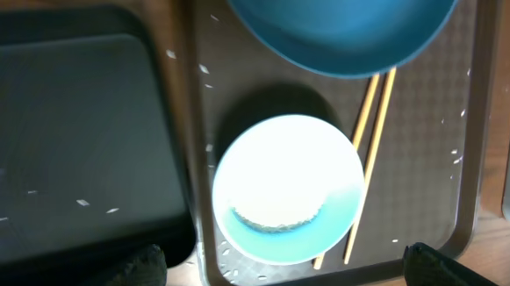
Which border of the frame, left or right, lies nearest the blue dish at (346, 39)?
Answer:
Right
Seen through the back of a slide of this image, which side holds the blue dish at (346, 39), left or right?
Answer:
Left
